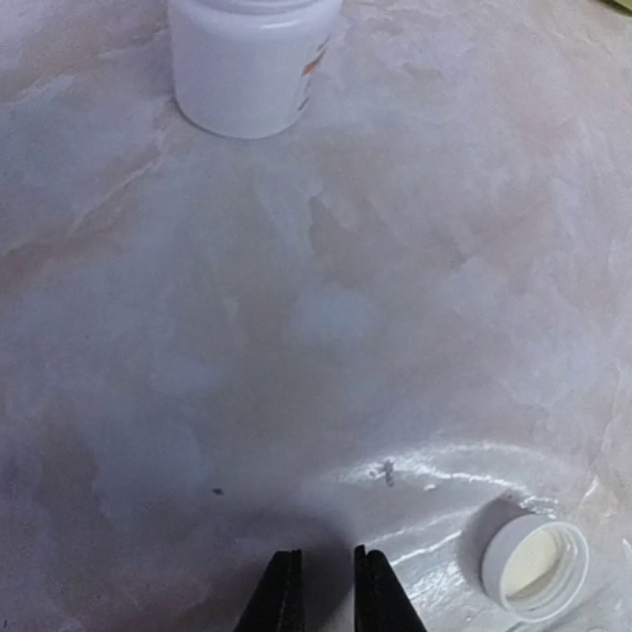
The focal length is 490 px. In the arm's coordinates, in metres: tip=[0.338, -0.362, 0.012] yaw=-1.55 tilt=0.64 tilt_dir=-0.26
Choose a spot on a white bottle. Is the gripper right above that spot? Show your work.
White bottle: at (248, 55)
Spot straight below the gripper: (324, 563)
Error right in the image ≈ -0.018 m
Error up in the image ≈ 0.095 m
Image right, in the arm's axes = (cos(yaw), sin(yaw)) = (cos(-1.55), sin(-1.55)) = (0.021, -1.000)
Image up, in the arm's axes = (-sin(yaw), cos(yaw)) = (1.000, 0.021)
Move = error right * image right + error up * image up = -0.018 * (0.021, -1.000) + 0.095 * (1.000, 0.021) = (0.095, 0.020) m
Target = tip + move = (0.338, -0.362) + (0.095, 0.020) = (0.433, -0.342) m
Length of the move = sqrt(0.095^2 + 0.020^2) = 0.097 m
Lined up (within 0.02 m)? 0.097 >= 0.02, so no
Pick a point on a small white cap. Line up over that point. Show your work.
Small white cap: at (550, 590)
Spot straight below the gripper: (324, 563)
Error right in the image ≈ 0.062 m
Error up in the image ≈ -0.018 m
Image right, in the arm's axes = (cos(yaw), sin(yaw)) = (cos(-1.55), sin(-1.55)) = (0.021, -1.000)
Image up, in the arm's axes = (-sin(yaw), cos(yaw)) = (1.000, 0.021)
Move = error right * image right + error up * image up = 0.062 * (0.021, -1.000) + (-0.018) * (1.000, 0.021) = (-0.017, -0.062) m
Target = tip + move = (0.338, -0.362) + (-0.017, -0.062) = (0.321, -0.424) m
Length of the move = sqrt((-0.017)^2 + (-0.062)^2) = 0.064 m
Lined up already (within 0.02 m)? 0.064 >= 0.02, so no
